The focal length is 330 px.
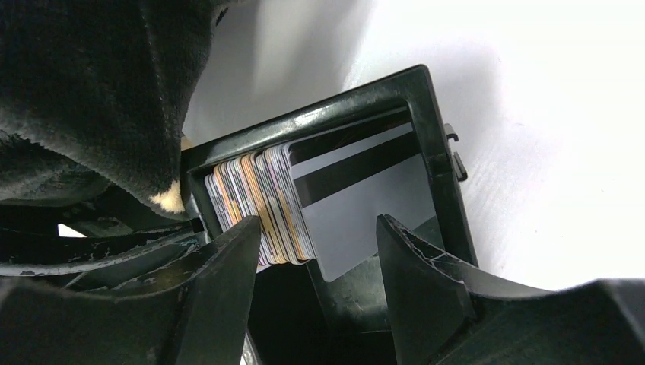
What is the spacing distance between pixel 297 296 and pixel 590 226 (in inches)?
6.89

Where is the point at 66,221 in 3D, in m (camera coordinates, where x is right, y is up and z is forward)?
(-0.135, -0.020, 0.173)

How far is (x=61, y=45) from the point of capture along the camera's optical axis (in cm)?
9.4

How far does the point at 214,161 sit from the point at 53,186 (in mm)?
71

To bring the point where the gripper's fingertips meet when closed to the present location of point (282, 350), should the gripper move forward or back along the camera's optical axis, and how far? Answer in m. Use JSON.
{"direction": "forward", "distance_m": 0.048}

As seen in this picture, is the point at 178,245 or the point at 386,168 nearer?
the point at 386,168

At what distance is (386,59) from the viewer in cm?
18.8

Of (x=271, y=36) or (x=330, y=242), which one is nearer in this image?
(x=330, y=242)

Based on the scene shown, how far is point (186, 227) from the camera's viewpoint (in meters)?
0.17

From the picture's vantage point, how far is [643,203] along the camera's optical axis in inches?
6.54

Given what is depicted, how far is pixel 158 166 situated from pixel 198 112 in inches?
4.37

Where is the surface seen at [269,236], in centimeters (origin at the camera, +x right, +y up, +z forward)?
(-2.4, -2.4, 15.2)

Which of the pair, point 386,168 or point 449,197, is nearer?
point 449,197

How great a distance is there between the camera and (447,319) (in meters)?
0.07

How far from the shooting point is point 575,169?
17.2 centimetres

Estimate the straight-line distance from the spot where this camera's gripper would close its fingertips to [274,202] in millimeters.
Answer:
21

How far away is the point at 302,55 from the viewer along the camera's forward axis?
201 mm

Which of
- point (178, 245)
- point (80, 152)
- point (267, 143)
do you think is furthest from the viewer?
point (178, 245)

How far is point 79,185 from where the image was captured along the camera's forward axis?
15.6 cm

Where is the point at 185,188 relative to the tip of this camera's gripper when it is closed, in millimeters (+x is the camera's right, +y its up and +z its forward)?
(-62, 15, 4)

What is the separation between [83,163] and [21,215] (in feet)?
0.23

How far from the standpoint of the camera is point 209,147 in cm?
14.6

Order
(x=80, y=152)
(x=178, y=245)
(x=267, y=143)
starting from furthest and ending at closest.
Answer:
(x=178, y=245) > (x=267, y=143) > (x=80, y=152)

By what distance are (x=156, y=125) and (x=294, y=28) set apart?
11.2cm

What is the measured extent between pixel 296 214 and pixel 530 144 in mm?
132

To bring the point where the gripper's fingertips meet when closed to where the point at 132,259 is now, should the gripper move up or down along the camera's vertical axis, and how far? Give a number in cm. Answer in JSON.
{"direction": "down", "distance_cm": 1.9}

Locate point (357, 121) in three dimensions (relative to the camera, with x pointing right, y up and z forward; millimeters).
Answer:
(14, 25, 131)
